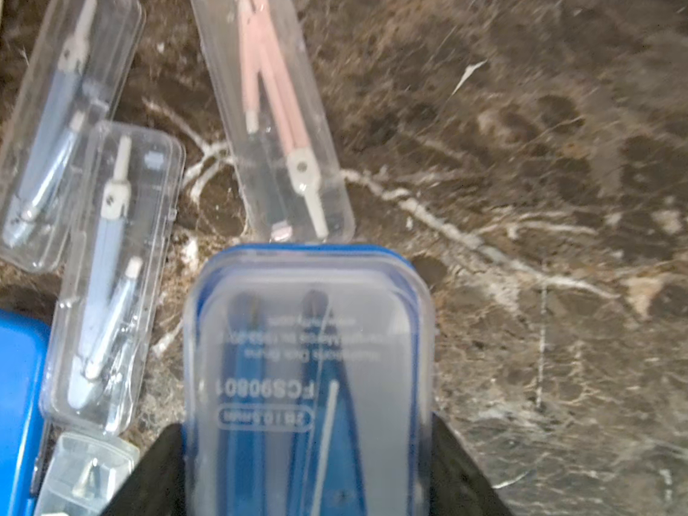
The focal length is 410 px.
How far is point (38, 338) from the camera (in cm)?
19.8
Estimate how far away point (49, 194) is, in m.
0.205
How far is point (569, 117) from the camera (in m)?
0.173
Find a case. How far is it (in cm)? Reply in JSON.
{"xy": [294, 196], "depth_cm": 18.3}
